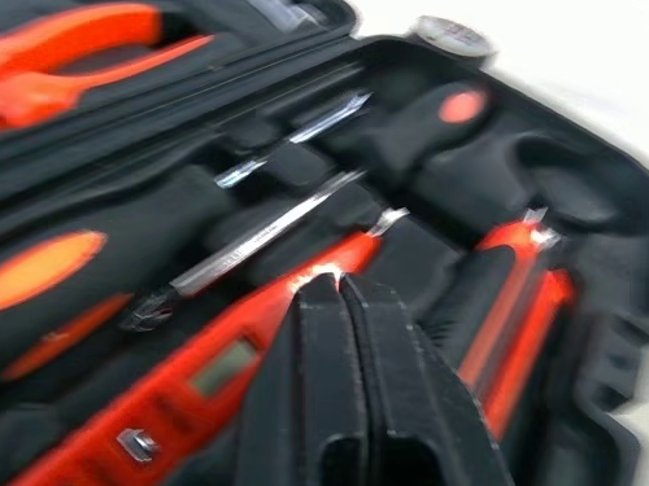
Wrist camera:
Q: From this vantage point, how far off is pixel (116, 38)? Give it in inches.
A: 7.2 in
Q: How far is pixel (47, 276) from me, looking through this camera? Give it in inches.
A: 4.2 in
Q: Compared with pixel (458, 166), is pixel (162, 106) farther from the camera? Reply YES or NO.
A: NO
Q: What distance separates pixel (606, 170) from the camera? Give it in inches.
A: 8.0 in
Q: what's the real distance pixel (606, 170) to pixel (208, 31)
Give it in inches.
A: 6.5 in
